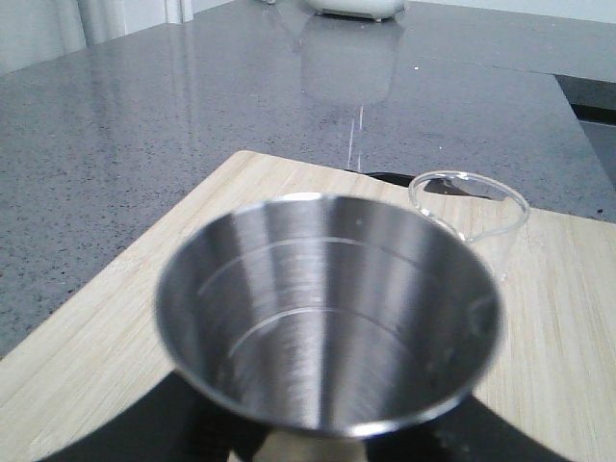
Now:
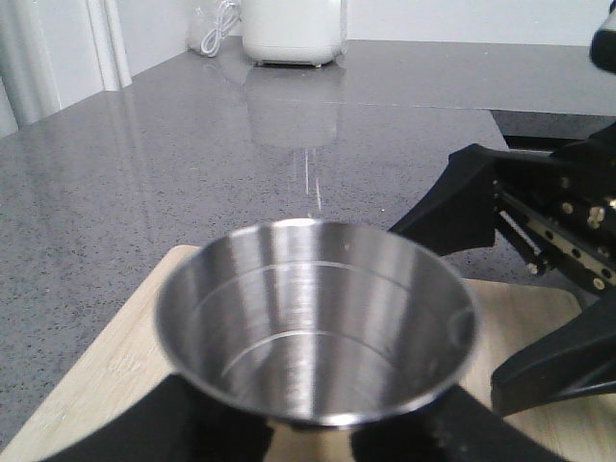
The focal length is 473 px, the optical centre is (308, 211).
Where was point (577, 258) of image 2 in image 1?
out of view
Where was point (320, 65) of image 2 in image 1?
[380, 20]
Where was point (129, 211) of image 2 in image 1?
[181, 133]
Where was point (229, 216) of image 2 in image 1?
[275, 148]
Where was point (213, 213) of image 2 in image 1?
[260, 144]
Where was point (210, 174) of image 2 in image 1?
[260, 109]
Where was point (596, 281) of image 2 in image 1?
out of view
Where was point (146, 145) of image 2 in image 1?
[202, 77]
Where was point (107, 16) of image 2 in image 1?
out of view
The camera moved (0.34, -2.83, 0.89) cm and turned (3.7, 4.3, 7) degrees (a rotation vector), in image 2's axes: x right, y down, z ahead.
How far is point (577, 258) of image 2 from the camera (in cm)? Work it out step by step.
Match in image 1: out of view, so can't triangulate
Depth by eye: about 21.0 cm
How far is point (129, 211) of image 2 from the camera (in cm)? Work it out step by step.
Match in image 1: (181, 133)
Lens distortion: small
Corrected for the turn = (181, 133) rotated by (-3.7, -4.3, -7) degrees = (136, 181)
Disparity in y = 181 - 211 = -30 px
Pixels from centre = 181 - 211 = -30 px
Depth = (focal length * move down - pixels from centre * move ahead) / disparity = (473 * (-2.83) - (-30) * 0.89) / (-30) = (-1338.59 - (-26.7)) / (-30) = -1311.89 / (-30) = 43.7 cm
